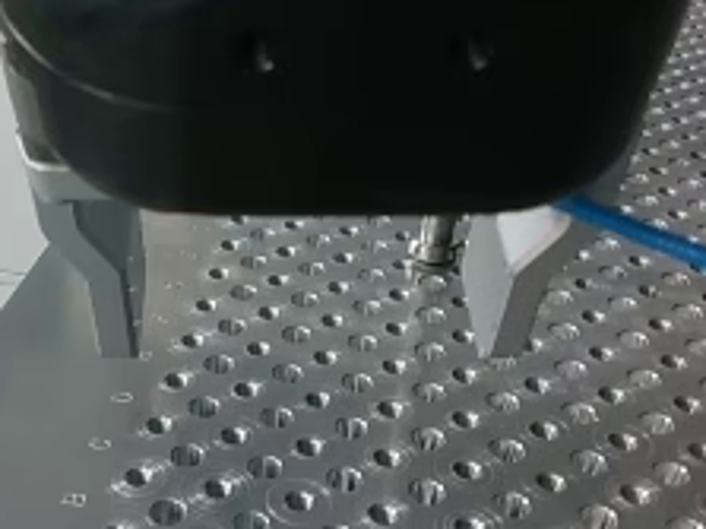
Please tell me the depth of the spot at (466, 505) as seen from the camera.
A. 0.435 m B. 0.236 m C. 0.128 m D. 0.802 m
B
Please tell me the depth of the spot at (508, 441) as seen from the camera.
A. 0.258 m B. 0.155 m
A
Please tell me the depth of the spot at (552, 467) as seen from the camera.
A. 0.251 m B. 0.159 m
A
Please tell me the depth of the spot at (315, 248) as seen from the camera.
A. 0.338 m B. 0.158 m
A
